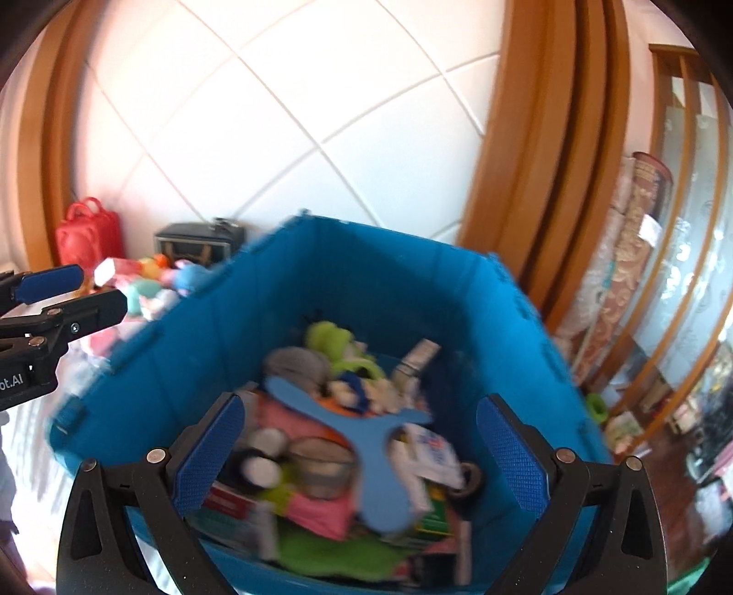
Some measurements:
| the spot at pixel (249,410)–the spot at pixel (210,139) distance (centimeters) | 75.2 |
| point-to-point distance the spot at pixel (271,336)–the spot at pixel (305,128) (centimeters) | 57.1 |
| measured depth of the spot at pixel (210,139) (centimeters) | 62.2 |
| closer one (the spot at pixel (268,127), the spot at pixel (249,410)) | spot at pixel (249,410) |
